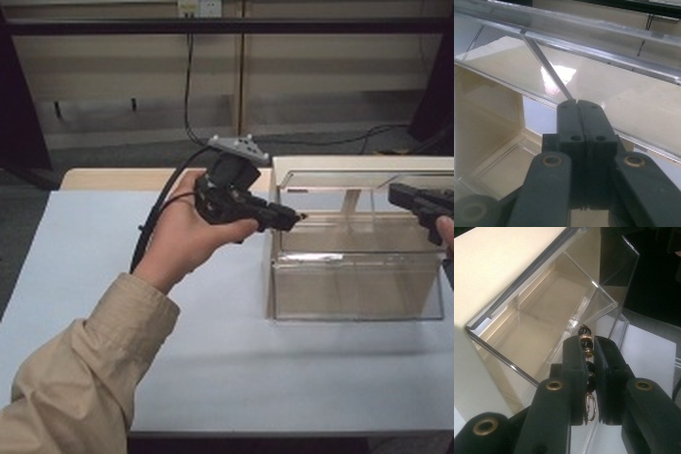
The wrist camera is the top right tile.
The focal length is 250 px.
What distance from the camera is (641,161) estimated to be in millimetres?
74

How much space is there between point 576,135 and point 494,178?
204 mm

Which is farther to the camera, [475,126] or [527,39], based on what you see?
[475,126]

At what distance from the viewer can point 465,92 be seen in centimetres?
22.3

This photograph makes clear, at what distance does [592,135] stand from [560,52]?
0.103 ft

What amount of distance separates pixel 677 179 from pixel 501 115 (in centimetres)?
31.8

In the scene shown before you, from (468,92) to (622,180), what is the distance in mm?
193

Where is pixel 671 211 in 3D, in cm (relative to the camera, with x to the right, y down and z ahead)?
(2.3, 2.1, 5.7)

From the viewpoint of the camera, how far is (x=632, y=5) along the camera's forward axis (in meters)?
1.075

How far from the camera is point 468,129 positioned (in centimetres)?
24.2

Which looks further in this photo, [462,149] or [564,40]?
[462,149]

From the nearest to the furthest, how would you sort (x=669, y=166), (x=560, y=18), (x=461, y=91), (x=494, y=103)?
(x=560, y=18) < (x=461, y=91) < (x=494, y=103) < (x=669, y=166)

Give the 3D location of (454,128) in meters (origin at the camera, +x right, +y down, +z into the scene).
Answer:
(-0.105, 0.014, 0.228)

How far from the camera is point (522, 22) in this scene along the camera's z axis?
0.082 m

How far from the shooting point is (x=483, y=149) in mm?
269

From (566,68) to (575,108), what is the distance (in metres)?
0.028

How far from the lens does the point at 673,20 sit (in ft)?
4.392

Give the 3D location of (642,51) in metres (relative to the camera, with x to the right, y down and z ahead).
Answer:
(0.020, -0.017, 0.069)

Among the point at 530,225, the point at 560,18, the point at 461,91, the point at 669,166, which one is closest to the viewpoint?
the point at 530,225

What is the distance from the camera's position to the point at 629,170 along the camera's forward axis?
0.070 metres

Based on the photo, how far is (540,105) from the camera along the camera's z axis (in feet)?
1.933

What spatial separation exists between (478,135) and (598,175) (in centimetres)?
19.8

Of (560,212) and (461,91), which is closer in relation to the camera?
(560,212)
